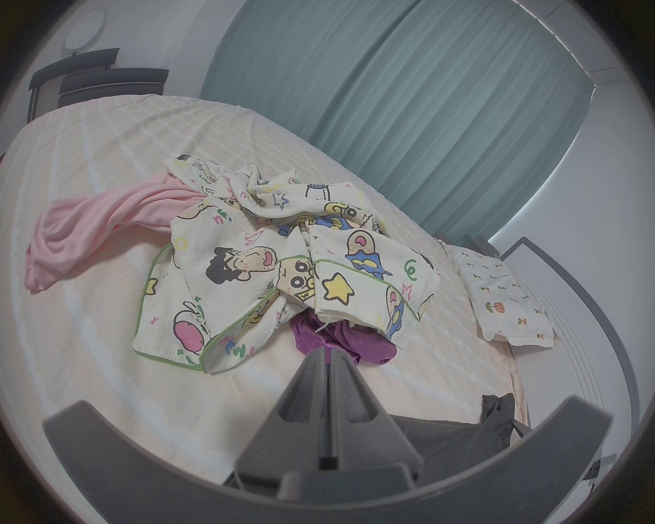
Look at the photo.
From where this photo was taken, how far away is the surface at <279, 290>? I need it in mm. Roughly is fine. approximately 142 mm
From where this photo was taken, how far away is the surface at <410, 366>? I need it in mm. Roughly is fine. approximately 219 mm
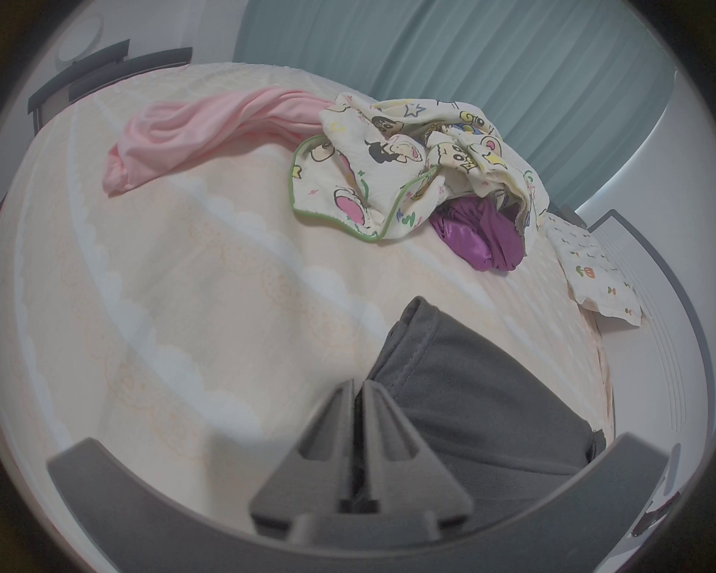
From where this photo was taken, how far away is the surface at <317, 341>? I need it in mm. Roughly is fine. approximately 89 mm
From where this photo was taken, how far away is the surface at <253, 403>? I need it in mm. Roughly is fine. approximately 65 mm
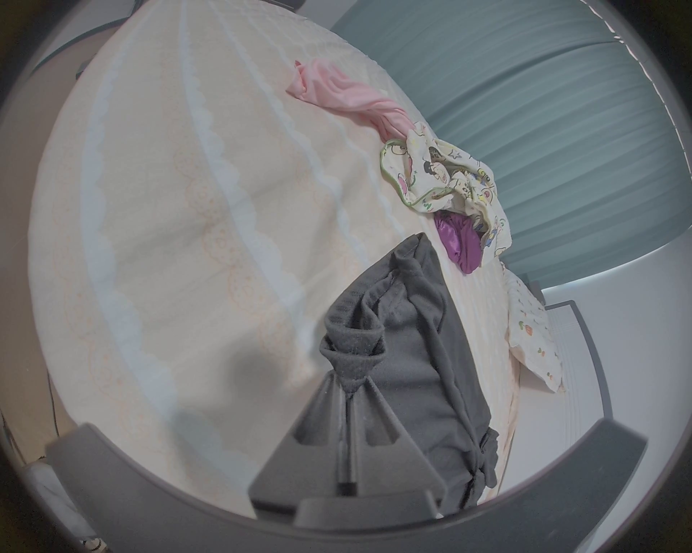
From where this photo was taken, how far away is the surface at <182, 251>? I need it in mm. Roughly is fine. approximately 71 mm
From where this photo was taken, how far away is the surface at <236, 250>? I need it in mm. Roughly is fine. approximately 90 mm
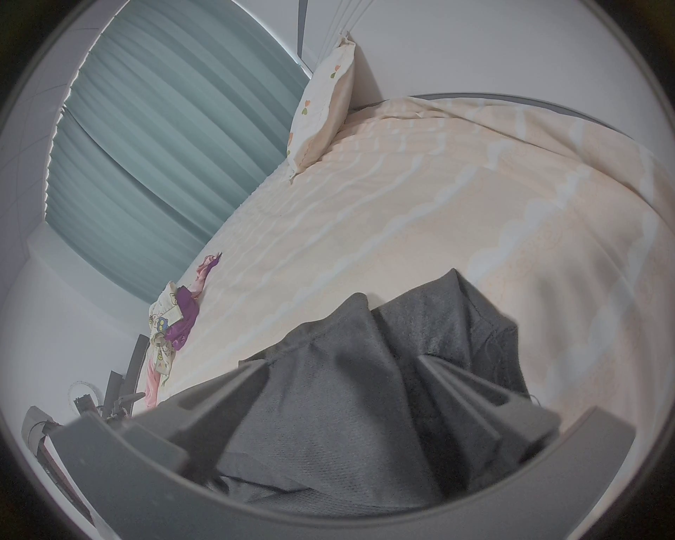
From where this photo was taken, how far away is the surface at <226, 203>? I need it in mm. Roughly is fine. approximately 1383 mm
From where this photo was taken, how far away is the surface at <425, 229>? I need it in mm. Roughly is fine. approximately 138 mm
